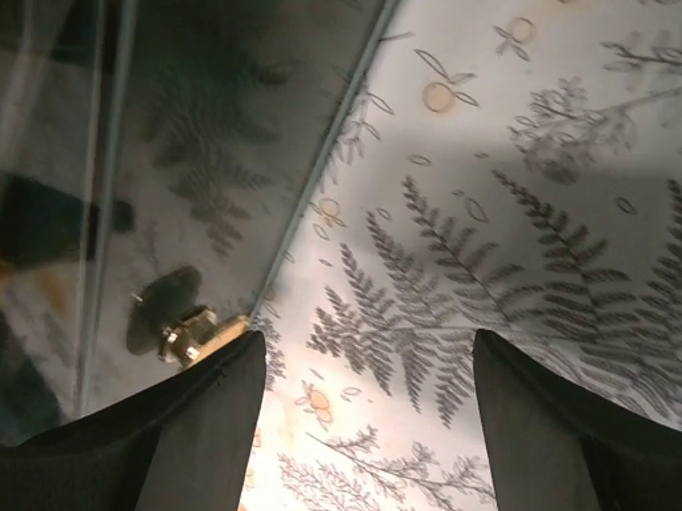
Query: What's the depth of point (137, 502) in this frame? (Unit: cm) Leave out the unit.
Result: 7.0
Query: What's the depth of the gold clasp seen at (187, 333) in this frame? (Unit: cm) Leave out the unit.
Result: 17.4
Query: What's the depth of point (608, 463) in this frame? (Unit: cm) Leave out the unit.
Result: 6.1
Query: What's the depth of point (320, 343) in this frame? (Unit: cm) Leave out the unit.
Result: 21.2
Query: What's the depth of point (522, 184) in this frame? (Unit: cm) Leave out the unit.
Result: 13.9
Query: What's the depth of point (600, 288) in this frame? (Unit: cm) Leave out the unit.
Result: 13.6
